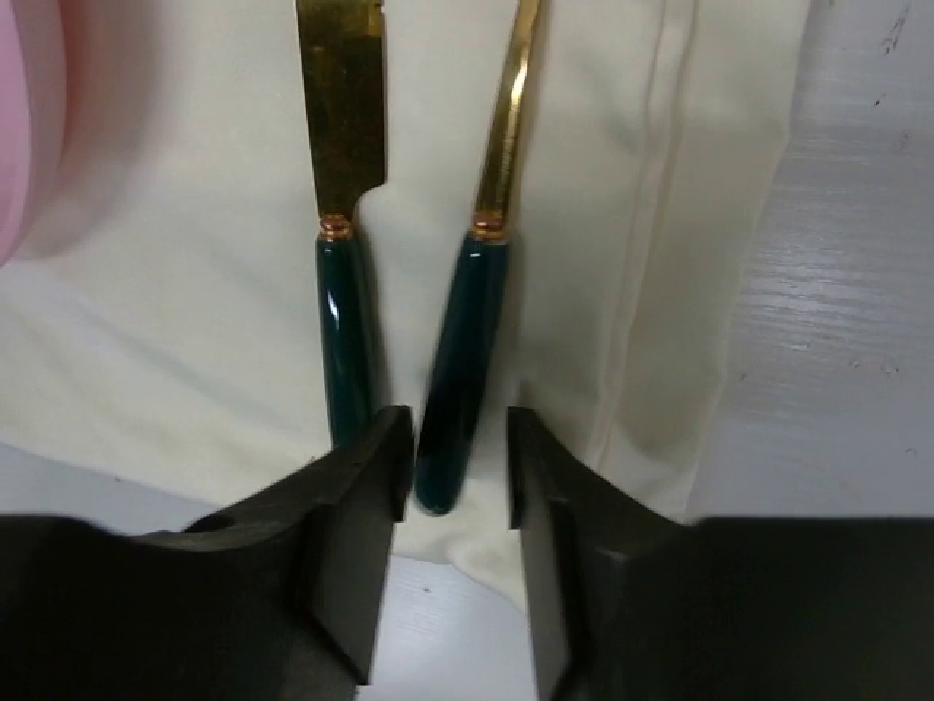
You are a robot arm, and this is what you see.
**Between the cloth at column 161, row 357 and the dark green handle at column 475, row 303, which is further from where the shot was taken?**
The cloth.

